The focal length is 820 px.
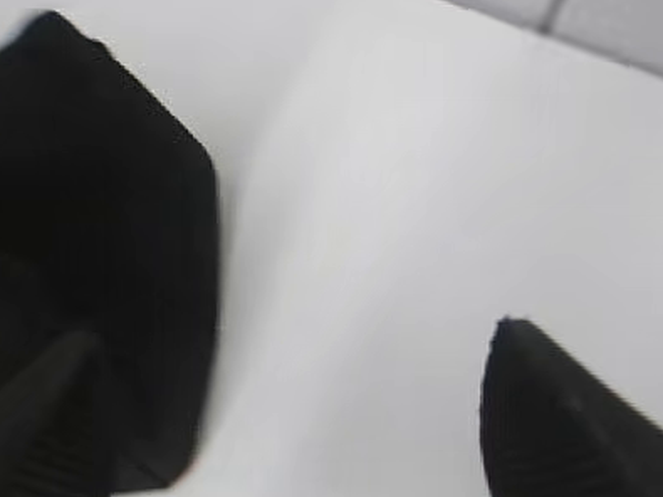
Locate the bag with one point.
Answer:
(91, 183)

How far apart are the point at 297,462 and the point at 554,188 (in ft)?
0.586

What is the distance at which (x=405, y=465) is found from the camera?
367 millimetres

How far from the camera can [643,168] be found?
407mm

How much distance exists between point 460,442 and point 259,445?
8.9cm

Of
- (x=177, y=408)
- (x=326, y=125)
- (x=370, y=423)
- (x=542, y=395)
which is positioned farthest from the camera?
(x=326, y=125)

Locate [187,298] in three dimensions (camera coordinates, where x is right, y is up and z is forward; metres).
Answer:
(-0.056, -0.019, 0.320)

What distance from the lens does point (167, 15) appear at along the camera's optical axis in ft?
1.429

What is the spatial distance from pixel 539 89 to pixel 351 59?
0.319 ft

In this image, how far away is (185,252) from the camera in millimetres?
313

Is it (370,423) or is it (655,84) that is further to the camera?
(655,84)

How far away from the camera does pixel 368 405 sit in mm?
375

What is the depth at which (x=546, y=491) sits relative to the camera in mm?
100

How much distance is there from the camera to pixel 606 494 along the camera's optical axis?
8.4cm

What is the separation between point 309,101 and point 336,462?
0.584ft

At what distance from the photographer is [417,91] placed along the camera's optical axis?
16.57 inches

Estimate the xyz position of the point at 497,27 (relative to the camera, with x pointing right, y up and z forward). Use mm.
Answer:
(87, 116, 432)
